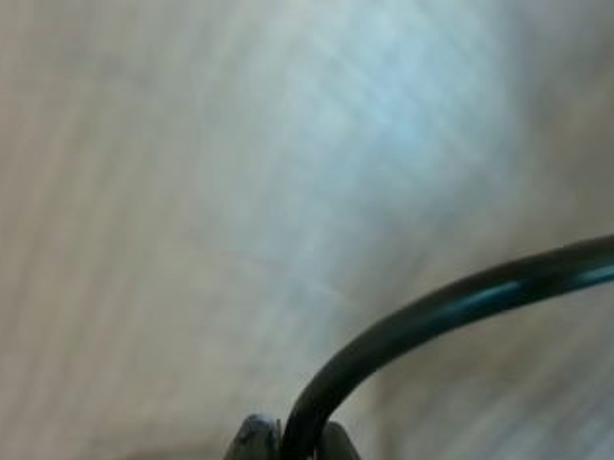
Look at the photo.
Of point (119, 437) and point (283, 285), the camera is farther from point (119, 437).
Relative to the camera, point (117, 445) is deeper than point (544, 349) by 4.3 cm.
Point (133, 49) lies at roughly 15.8 cm from the camera.
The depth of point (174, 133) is 15.8 cm.
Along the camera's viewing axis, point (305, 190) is 15.0 cm out.
